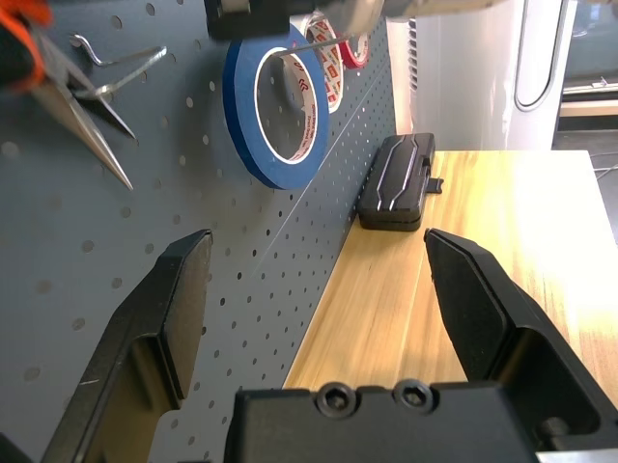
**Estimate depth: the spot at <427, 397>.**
2.4 inches or so.

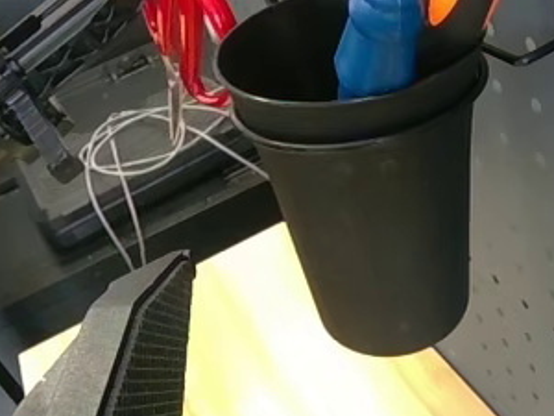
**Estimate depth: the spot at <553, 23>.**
9.7 inches or so.

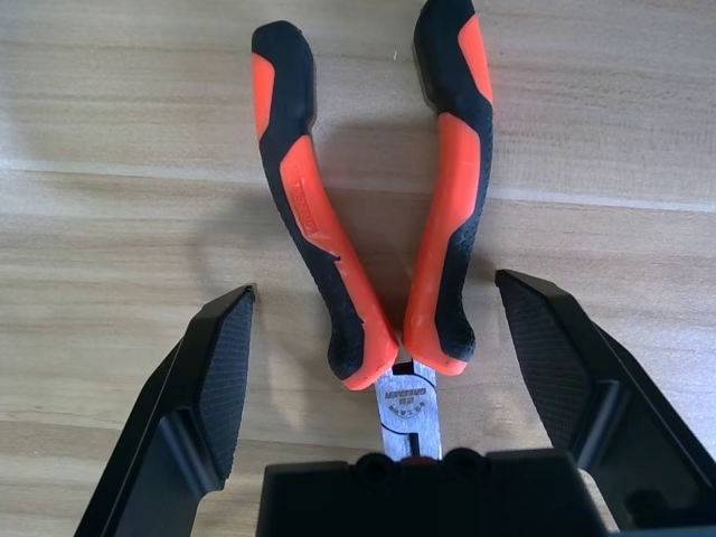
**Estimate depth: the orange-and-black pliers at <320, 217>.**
4.6 inches or so.

